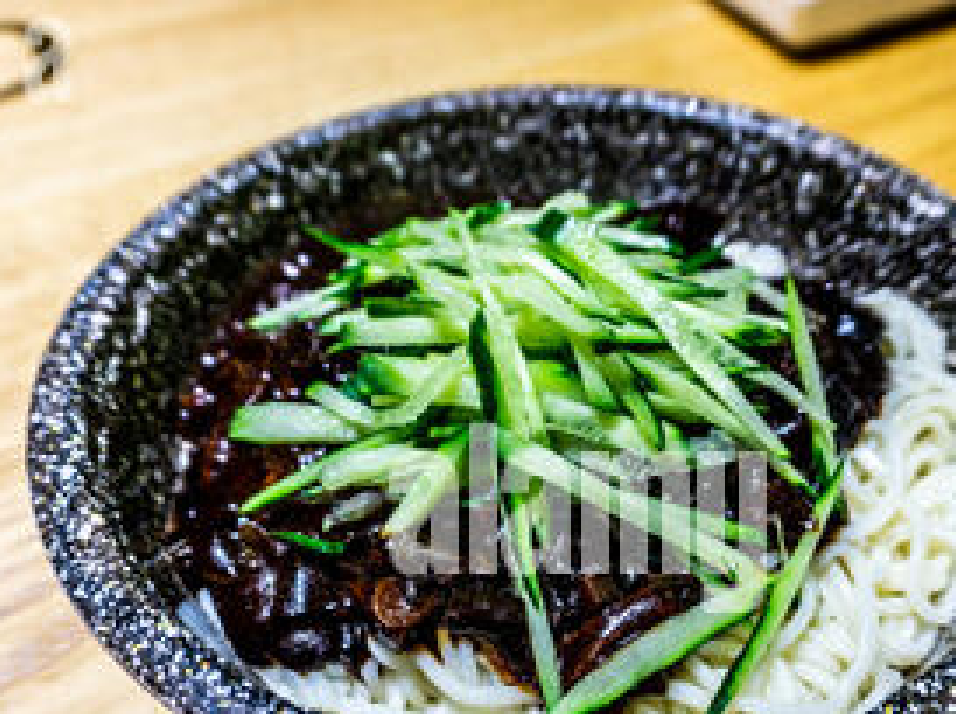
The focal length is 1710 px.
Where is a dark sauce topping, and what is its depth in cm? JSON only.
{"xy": [365, 575], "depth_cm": 33.2}
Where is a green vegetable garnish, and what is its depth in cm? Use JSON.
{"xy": [558, 397], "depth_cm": 34.0}
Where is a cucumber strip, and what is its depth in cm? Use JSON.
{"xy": [775, 607], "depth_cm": 32.6}
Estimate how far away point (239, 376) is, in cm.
36.9
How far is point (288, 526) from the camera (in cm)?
33.9
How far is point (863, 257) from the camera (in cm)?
41.5
